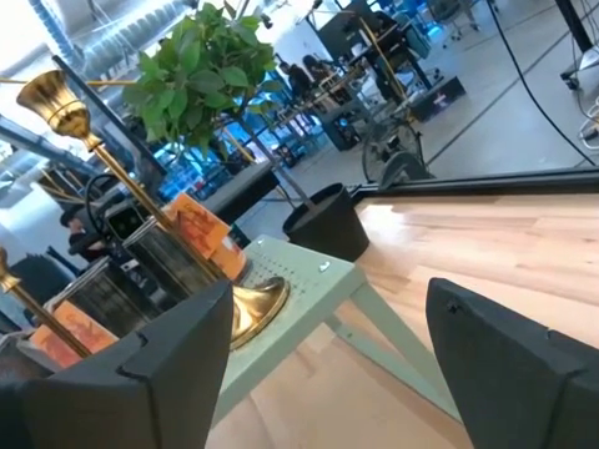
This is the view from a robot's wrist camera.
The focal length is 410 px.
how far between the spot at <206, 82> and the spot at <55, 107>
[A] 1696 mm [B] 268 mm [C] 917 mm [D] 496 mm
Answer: B
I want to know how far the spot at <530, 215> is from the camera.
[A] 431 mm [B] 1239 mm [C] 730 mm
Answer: A
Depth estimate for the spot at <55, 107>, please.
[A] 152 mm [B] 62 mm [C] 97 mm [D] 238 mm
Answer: D
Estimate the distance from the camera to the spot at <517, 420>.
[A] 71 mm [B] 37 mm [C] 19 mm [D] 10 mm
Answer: A
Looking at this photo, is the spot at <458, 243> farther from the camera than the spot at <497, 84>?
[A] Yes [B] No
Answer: B
